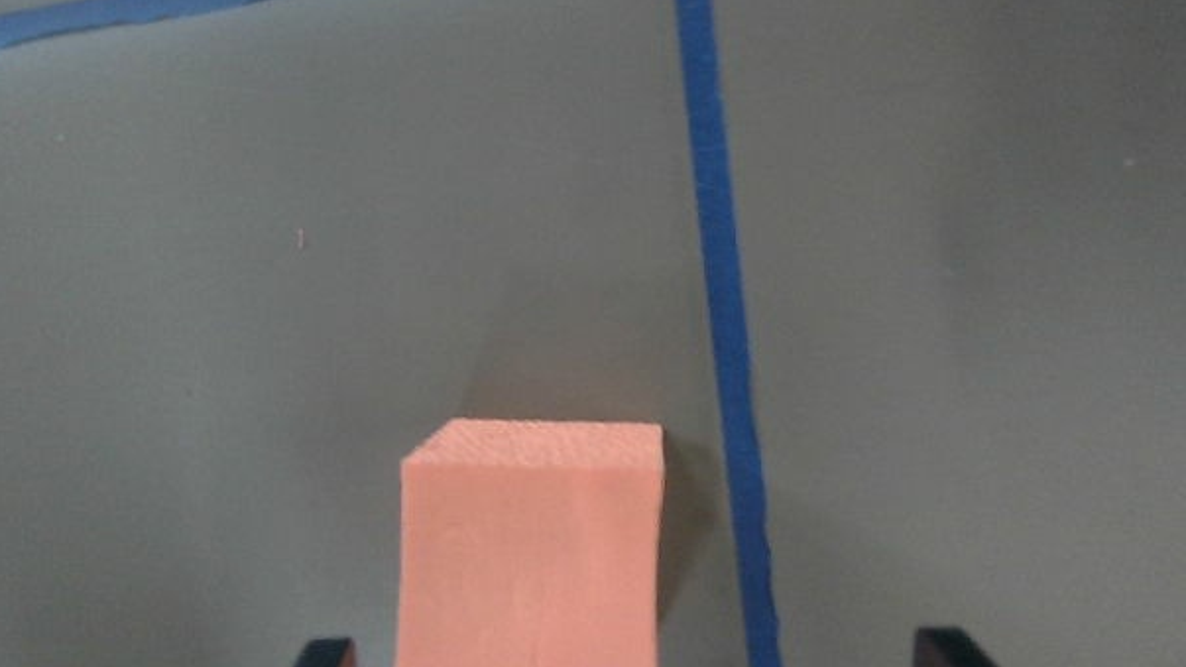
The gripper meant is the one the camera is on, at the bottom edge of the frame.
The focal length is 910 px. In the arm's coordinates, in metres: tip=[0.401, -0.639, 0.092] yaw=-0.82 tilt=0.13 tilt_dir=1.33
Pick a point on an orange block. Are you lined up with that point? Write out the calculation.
Orange block: at (532, 518)
Going straight down, the gripper lands at: (630, 596)
Error right in the image ≈ -0.021 m
Error up in the image ≈ 0.017 m
Image right, in the arm's axes = (cos(yaw), sin(yaw)) = (cos(-0.82), sin(-0.82)) = (0.682, -0.731)
Image up, in the arm's axes = (-sin(yaw), cos(yaw)) = (0.731, 0.682)
Move = error right × image right + error up × image up = -0.021 × (0.682, -0.731) + 0.017 × (0.731, 0.682) = (-0.002, 0.027) m
Goal = tip + move = (0.401, -0.639) + (-0.002, 0.027) = (0.399, -0.612) m
Distance to move = √((-0.002)² + 0.027²) = 0.027 m
Lined up (within 0.02 m)? 0.027 ≥ 0.02, so no
